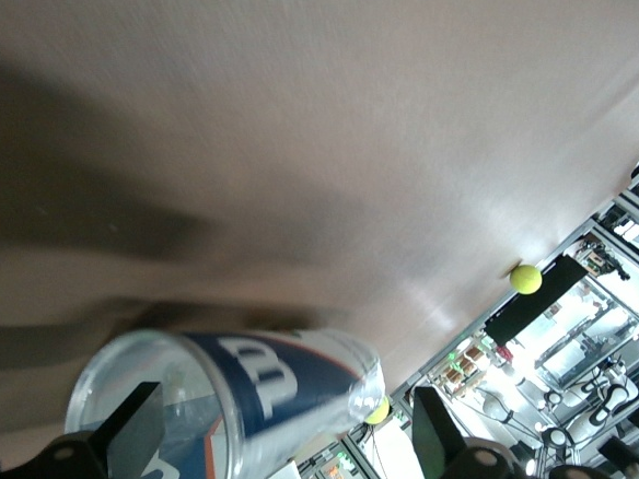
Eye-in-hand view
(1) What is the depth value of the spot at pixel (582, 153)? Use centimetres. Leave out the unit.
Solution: 48.7
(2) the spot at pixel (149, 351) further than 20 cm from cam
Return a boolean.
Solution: False
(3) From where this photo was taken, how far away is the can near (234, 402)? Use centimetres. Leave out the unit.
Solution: 14.4
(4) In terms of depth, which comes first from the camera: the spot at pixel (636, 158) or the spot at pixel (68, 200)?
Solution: spot at pixel (68, 200)
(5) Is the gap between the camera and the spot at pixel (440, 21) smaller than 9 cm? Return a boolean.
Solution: False
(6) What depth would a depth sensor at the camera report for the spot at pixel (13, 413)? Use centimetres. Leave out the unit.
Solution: 15.1
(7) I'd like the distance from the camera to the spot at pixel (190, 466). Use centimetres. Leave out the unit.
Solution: 15.2
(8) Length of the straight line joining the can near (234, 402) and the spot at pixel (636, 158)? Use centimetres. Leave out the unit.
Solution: 107.8
